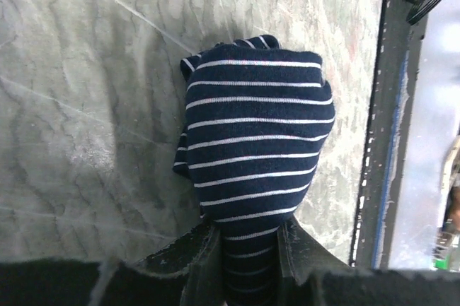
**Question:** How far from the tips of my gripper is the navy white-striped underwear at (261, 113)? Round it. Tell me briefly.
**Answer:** The navy white-striped underwear at (261, 113) is 6 cm away.

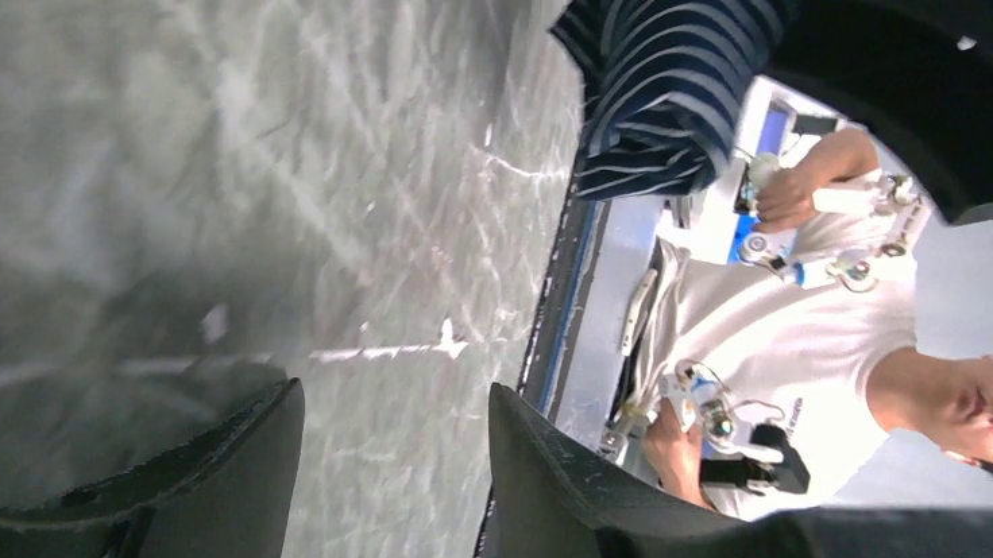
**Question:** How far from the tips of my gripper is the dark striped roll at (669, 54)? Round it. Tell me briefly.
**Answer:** The dark striped roll at (669, 54) is 12 cm away.

